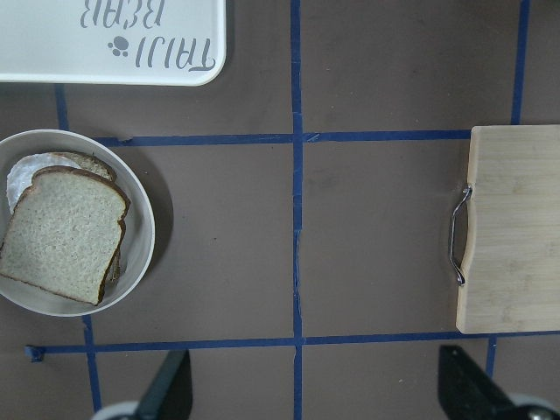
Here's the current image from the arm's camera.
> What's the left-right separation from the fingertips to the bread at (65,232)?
0.229 meters left.
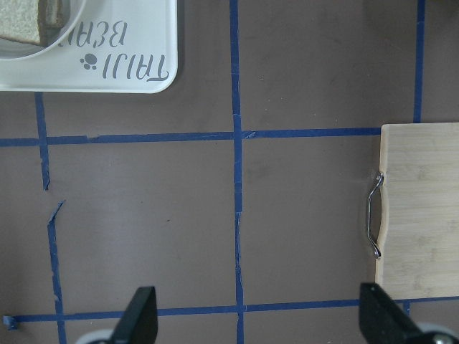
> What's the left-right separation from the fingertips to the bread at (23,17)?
0.243 meters left.
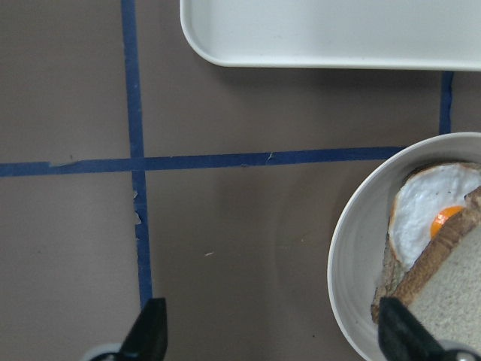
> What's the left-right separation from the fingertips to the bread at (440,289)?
0.127 meters right.
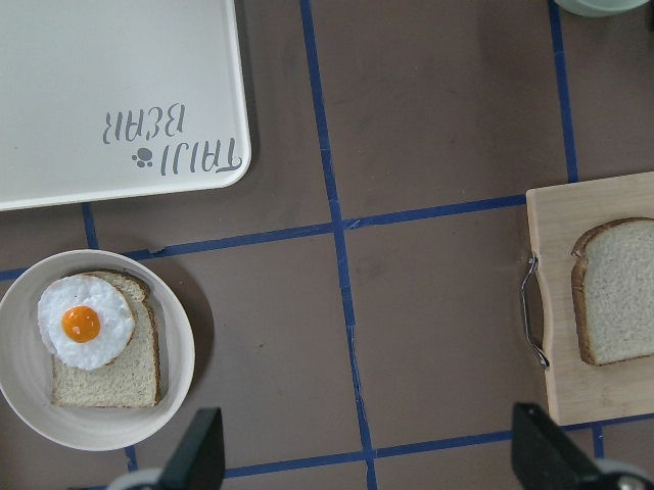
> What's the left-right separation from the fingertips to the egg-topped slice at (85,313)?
0.243 meters left.
